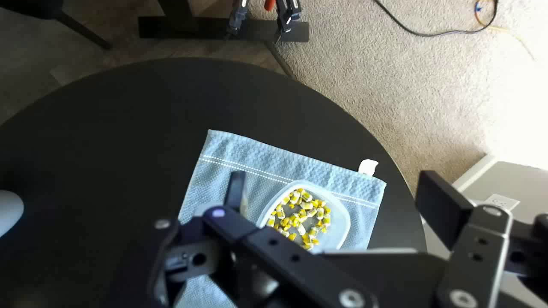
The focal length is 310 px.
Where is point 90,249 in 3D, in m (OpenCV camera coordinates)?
(-0.356, 0.183, 0.606)

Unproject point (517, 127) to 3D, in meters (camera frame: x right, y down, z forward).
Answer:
(1.297, -0.145, 1.686)

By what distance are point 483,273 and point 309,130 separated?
0.588 meters

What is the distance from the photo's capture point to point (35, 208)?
0.586 meters

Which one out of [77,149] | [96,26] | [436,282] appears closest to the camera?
[436,282]

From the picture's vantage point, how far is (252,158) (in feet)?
2.098

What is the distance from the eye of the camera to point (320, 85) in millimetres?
1455

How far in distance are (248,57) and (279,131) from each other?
85.9 cm

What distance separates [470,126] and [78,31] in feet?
5.962

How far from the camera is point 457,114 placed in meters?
1.607

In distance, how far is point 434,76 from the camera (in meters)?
1.554

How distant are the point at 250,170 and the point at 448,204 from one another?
52.5cm

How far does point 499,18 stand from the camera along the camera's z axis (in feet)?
5.220

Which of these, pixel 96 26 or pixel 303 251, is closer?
pixel 303 251

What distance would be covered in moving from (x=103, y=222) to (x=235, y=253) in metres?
0.610

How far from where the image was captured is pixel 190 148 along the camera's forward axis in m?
0.622

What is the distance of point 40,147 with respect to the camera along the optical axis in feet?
1.904

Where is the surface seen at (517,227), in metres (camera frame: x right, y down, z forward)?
(0.089, 0.027, 0.115)

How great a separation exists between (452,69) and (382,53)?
391mm

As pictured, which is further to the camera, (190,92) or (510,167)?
(510,167)

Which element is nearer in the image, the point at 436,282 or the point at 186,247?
the point at 436,282

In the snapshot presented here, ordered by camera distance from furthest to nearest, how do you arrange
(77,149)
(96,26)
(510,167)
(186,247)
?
(510,167) → (96,26) → (77,149) → (186,247)

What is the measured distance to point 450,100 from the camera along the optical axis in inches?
62.58
